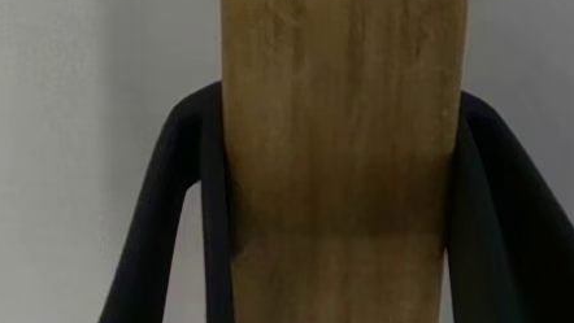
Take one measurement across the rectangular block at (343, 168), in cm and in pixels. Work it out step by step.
Actual span ≈ 2.8 cm
Edges: (230, 168), (447, 168)
Span in pixels = 447 − 230 = 217 px
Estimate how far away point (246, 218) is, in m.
0.11
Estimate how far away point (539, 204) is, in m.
0.10
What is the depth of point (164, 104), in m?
0.14
